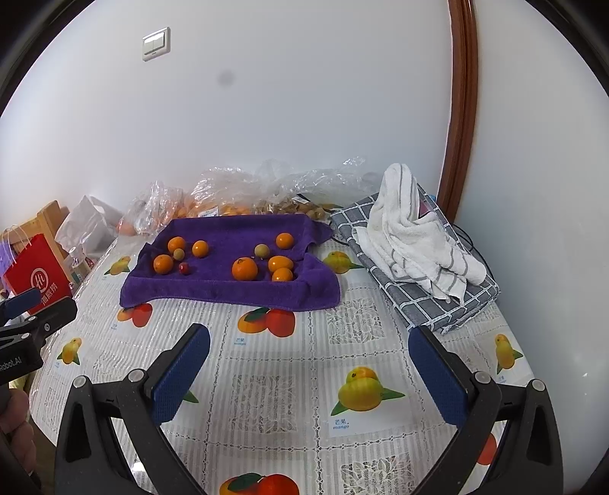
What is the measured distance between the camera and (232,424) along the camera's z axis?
8.05 inches

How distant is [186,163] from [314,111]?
1.186 feet

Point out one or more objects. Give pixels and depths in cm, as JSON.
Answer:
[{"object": "purple towel", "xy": [228, 293], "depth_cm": 34.0}, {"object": "big orange", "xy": [244, 268], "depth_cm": 36.4}]

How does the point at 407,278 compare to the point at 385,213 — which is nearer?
the point at 407,278

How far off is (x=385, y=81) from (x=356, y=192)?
0.301m

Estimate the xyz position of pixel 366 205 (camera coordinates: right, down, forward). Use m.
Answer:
(0.124, -0.117, 0.491)

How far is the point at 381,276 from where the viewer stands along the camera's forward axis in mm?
356

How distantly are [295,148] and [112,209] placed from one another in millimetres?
673

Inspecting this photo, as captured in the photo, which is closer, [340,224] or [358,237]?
[358,237]

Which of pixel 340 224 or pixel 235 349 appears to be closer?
pixel 235 349

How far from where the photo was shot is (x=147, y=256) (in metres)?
0.390

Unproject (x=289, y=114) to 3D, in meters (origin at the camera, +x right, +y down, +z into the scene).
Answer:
(-0.047, -0.344, 0.479)

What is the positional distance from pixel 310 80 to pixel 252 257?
1.393 ft

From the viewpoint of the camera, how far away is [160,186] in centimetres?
50.2

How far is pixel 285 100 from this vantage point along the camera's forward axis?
457mm

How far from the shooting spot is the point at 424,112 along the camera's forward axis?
46.7 centimetres

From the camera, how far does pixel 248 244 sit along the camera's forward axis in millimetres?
462

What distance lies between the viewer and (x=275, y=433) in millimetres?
199
